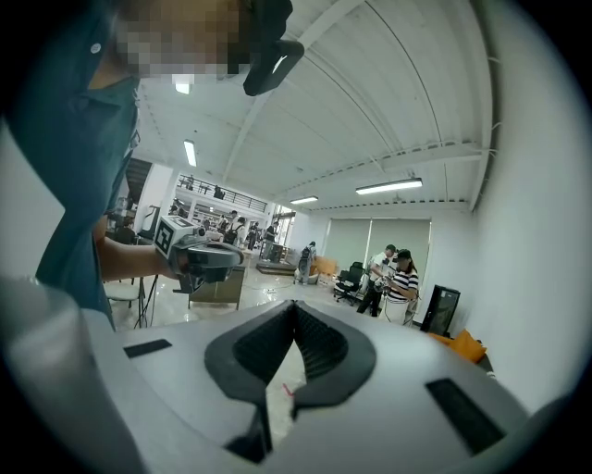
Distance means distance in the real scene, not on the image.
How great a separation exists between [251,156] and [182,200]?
3303 mm

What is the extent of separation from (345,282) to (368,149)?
3911mm

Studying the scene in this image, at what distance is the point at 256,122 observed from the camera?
79.83 inches

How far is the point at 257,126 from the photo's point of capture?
6.914ft

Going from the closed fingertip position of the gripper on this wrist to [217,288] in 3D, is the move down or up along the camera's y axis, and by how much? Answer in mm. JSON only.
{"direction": "down", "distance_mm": 837}

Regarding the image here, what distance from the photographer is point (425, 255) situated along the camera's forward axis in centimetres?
304.6

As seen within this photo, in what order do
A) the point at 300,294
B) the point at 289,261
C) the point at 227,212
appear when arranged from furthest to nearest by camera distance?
1. the point at 289,261
2. the point at 227,212
3. the point at 300,294

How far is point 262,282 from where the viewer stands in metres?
3.79

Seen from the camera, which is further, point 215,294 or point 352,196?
point 352,196

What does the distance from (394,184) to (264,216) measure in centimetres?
424.5

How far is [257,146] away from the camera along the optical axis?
2.68 m

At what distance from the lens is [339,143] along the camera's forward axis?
7.057 ft

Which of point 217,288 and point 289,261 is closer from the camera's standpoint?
point 217,288

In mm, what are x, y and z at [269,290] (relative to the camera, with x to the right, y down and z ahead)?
(-699, 1459, 3442)

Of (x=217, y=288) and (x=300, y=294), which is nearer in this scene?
(x=217, y=288)

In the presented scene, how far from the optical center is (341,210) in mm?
4711

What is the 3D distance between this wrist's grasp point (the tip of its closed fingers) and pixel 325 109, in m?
2.35

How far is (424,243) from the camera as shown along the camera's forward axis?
10.240 ft

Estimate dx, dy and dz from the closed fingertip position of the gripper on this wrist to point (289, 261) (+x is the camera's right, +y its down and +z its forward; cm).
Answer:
(-25.0, 102.8, 532.5)

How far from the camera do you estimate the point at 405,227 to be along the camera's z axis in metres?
3.53

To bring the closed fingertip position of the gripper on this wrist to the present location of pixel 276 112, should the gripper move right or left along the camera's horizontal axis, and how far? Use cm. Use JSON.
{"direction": "left", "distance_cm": 31.5}

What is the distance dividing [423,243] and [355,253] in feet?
6.95

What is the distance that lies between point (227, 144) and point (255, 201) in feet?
7.77

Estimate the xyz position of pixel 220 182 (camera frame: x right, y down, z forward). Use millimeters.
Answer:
(-2595, -1758, 4265)

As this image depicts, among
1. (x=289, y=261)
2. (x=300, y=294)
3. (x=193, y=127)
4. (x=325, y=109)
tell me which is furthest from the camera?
(x=289, y=261)

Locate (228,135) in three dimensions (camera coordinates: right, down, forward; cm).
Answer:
(-151.8, -218.7, 252.5)

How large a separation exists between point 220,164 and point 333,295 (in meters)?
5.38
